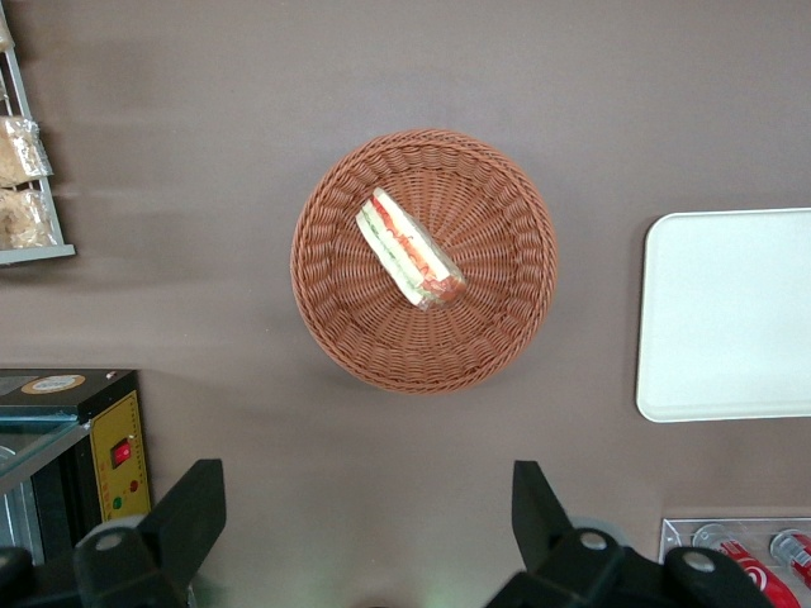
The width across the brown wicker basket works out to 11.4 inches.
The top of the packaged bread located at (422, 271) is 5.2 inches above the tabletop.
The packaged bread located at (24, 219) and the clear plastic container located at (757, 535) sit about 39.3 inches from each other.
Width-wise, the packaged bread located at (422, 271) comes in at 2.3 inches.
